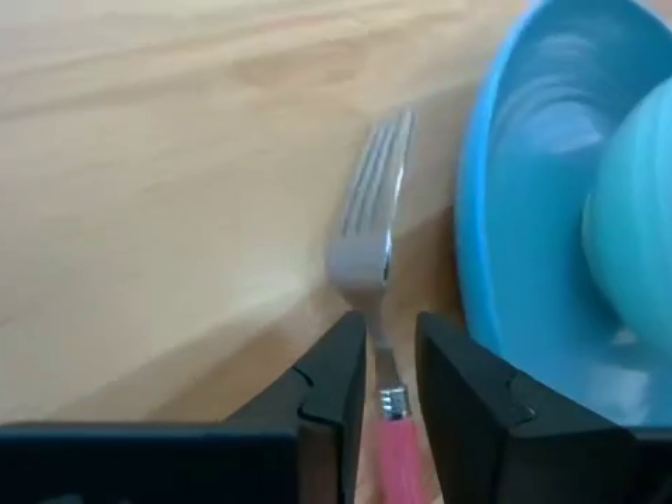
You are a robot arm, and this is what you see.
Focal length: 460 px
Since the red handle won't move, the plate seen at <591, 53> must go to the left in the image to meet it.
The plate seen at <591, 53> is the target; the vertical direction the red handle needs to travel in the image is up.
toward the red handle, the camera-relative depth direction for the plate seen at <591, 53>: closer
